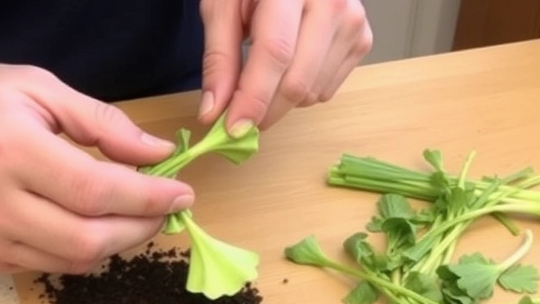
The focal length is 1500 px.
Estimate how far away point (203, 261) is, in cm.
70.5
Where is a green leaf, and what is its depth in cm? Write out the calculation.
Location: (216, 263)
Edges: (174, 215), (243, 288)
Size in the image = √((243 − 174)² + (288 − 215)²) = 100 px
True size ≈ 4.7 cm
Depth = focal length × true size ÷ size in the image = 1500 × 4.7 ÷ 100 = 70.5 cm
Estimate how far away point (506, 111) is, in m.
0.867
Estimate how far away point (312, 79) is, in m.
0.744
